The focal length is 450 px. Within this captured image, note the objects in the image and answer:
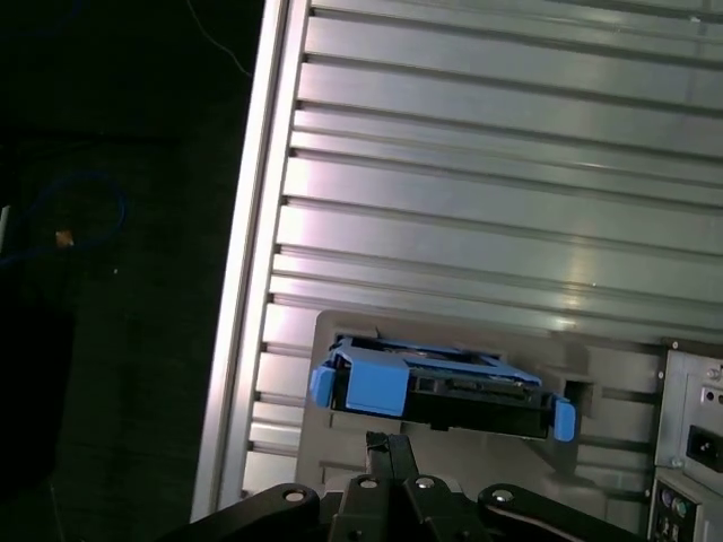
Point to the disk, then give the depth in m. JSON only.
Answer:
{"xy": [435, 385], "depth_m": 0.204}

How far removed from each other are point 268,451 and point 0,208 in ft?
3.290

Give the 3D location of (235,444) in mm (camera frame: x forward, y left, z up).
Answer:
(356, 101, -134)

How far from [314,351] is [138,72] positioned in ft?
3.907

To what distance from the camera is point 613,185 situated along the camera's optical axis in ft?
1.191

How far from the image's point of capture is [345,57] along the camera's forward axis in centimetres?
36.7

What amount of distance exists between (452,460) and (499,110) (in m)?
0.284

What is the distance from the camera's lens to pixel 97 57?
1.200 meters

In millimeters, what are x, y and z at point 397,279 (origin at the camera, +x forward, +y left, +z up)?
(361, -28, -2)

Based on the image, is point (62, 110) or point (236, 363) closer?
point (236, 363)

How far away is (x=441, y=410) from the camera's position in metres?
0.203

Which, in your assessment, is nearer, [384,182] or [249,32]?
[384,182]

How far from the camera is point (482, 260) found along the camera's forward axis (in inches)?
14.22

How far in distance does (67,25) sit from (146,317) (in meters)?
0.826

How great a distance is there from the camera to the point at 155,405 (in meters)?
1.169

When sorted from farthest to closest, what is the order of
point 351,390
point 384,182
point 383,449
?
point 384,182, point 351,390, point 383,449

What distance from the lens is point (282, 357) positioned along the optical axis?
0.359 meters

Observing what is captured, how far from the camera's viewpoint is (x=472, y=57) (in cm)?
36.6
